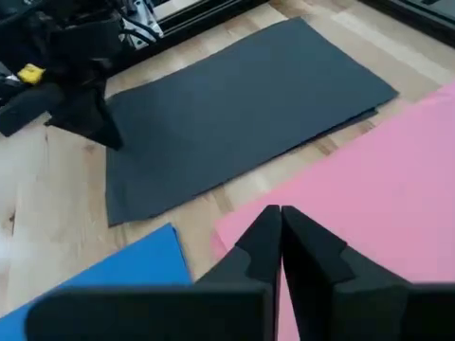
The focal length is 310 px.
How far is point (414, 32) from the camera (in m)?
0.384
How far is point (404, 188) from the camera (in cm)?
25.9
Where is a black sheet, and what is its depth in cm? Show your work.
Pixel: (220, 116)
Opposite edges: (107, 168), (346, 56)
Size in the image = sqrt((346 - 107)^2 + (168 - 56)^2) = 264 px
Actual size ≈ 32.5 cm
Distance = focal length * actual size / size in the image = 310 * 32.5 / 264 = 38.2 cm
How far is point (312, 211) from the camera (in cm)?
26.8
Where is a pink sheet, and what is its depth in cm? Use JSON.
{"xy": [435, 192], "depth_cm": 25.0}
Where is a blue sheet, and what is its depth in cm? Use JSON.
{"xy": [148, 263], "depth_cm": 27.8}
